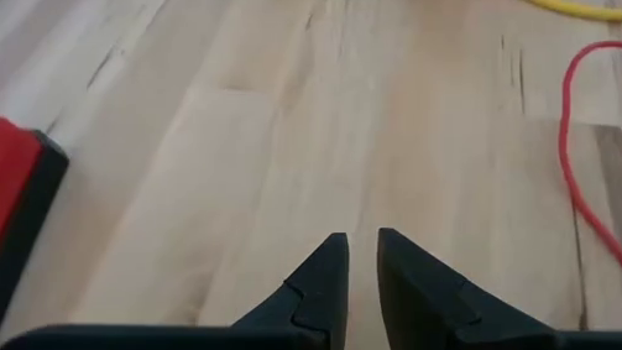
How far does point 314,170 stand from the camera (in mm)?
152

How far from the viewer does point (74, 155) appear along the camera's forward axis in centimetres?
17.6

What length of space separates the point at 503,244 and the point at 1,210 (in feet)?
0.569

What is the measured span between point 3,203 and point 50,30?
0.129 meters

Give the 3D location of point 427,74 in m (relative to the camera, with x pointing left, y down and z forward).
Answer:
(-0.049, -0.042, 0.168)

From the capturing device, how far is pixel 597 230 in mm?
122

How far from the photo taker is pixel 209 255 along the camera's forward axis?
14.0 cm

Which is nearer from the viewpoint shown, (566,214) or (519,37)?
(566,214)

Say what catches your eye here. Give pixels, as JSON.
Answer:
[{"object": "red cord", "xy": [565, 145]}]

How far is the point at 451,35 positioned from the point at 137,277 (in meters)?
0.162

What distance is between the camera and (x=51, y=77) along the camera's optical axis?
0.678 feet

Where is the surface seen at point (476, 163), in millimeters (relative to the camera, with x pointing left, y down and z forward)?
(-60, -4, 142)

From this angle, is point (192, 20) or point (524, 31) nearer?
point (524, 31)

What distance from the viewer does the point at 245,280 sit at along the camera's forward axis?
5.23 inches

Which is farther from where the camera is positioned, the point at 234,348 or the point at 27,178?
the point at 27,178

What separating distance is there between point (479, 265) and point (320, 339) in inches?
3.37

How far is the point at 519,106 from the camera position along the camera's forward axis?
0.152 m

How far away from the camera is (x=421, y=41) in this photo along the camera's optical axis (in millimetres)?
179
